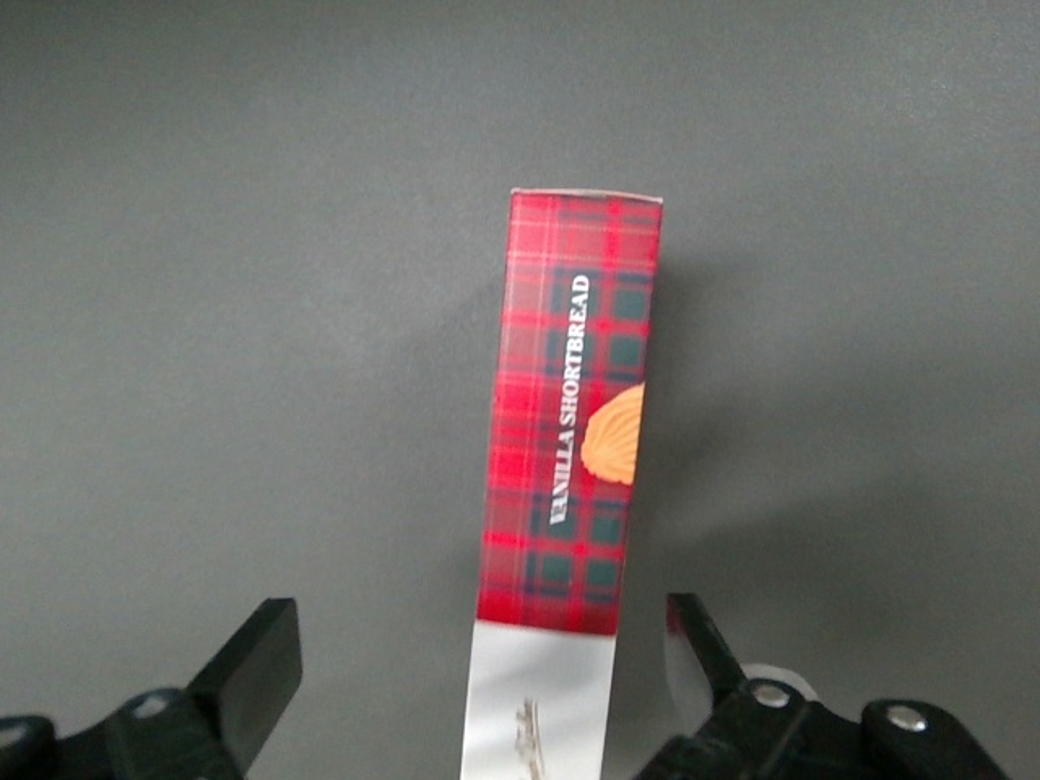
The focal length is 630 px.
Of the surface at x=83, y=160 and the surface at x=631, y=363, the surface at x=631, y=363 is higher.
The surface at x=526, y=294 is 11 centimeters above the work surface.
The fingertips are 11 centimeters off the work surface.
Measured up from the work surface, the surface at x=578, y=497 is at 11 centimeters.
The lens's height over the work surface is 27 centimeters.
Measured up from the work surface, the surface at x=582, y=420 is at 11 centimeters.
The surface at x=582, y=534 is 11 centimeters above the work surface.
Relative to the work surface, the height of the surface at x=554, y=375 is 11 centimeters.
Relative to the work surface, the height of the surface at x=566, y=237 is 11 centimeters.
